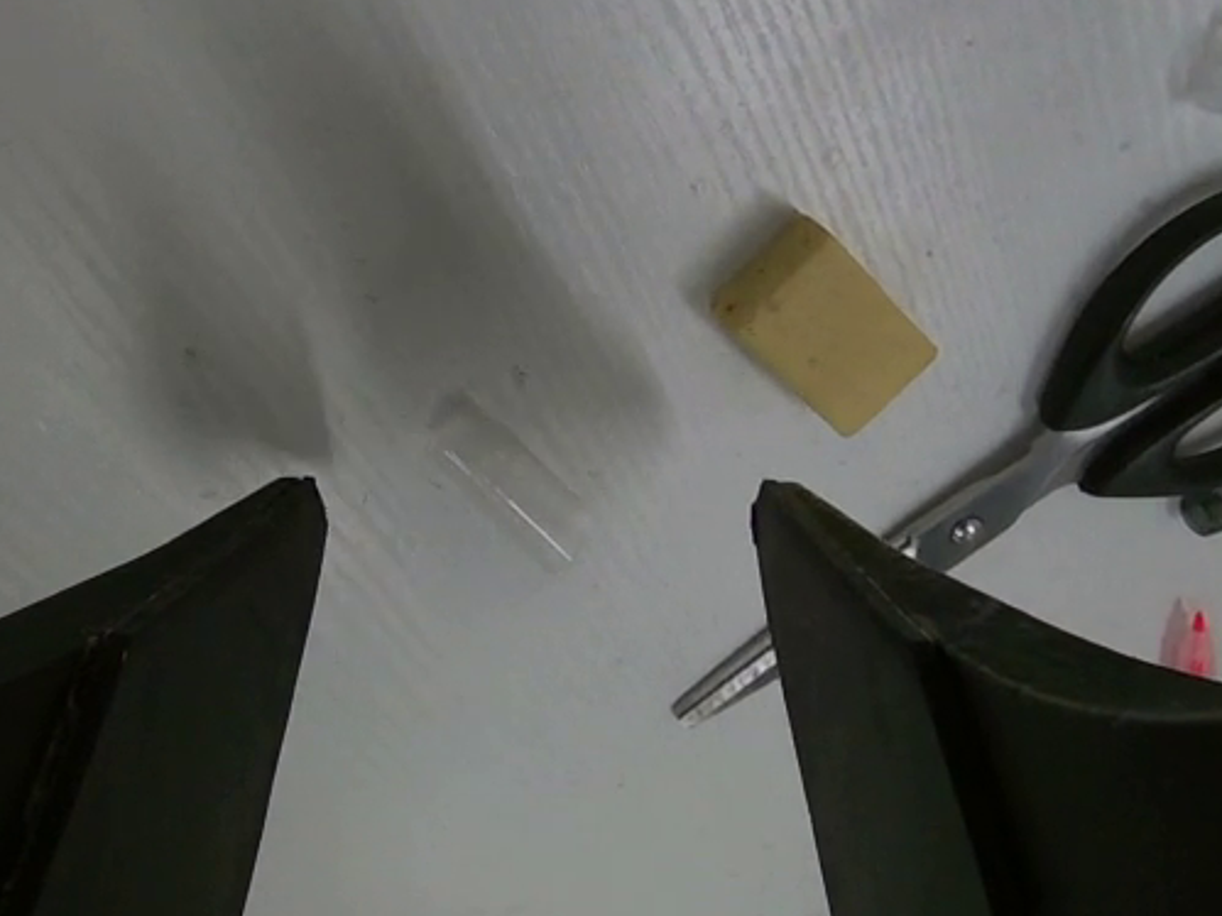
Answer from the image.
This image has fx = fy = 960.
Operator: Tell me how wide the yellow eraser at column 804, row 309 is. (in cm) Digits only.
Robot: 2.1
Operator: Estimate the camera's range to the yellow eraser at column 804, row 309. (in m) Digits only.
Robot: 0.149
